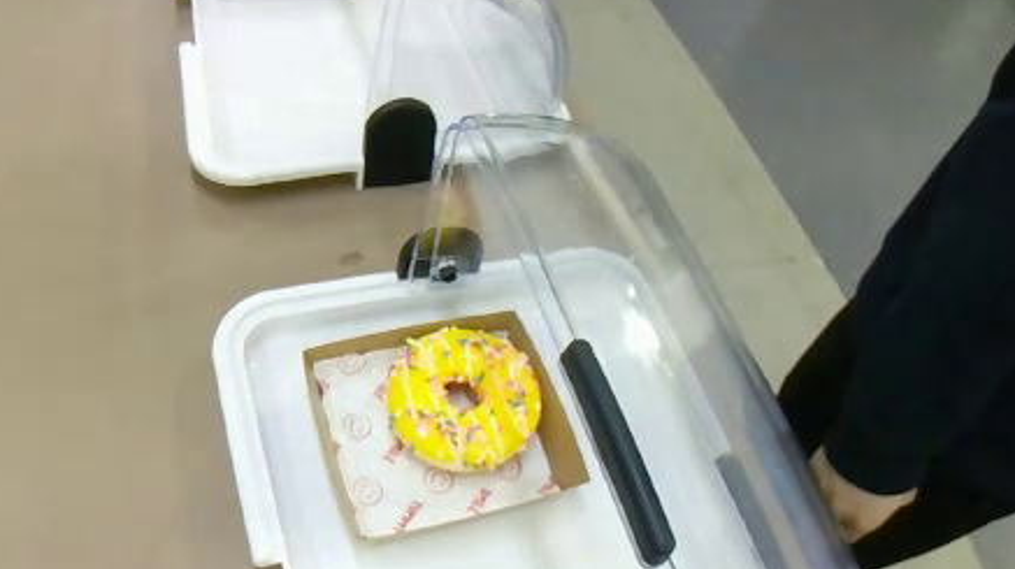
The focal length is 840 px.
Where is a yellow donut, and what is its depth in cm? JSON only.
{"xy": [474, 440], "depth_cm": 49.3}
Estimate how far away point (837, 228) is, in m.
2.093
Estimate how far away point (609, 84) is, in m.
2.192
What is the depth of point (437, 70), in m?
0.573
